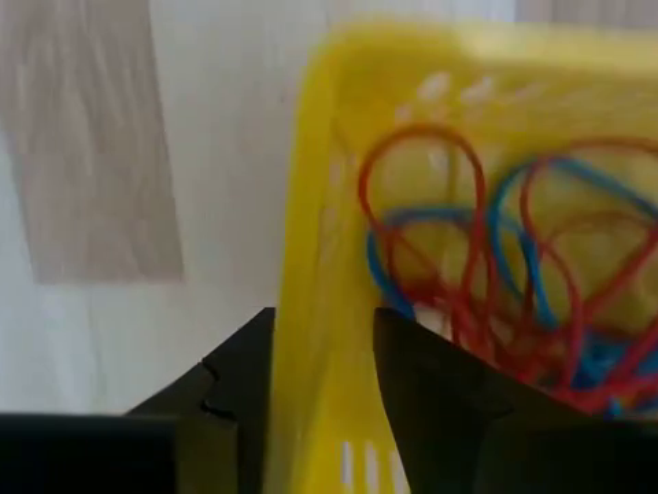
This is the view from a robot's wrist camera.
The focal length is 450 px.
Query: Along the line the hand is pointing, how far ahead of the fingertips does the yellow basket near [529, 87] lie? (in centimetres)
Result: about 1.1 centimetres
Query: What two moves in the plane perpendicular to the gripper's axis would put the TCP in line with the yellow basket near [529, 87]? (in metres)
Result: 0.045 metres to the right / 0.055 metres up
